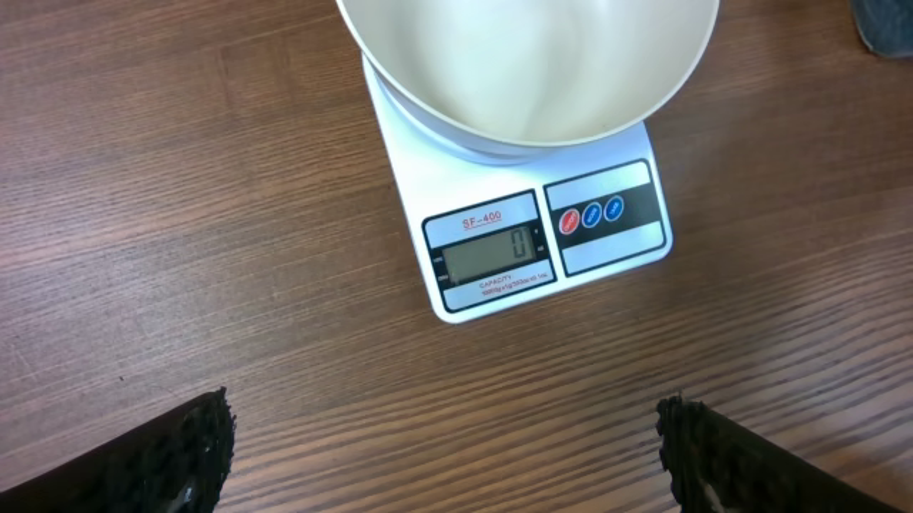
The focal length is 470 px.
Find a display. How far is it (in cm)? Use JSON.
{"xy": [495, 251], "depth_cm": 26.3}
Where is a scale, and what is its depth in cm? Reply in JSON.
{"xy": [528, 228], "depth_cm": 26.5}
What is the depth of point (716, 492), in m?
0.082
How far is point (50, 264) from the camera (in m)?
0.251
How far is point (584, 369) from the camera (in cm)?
28.6
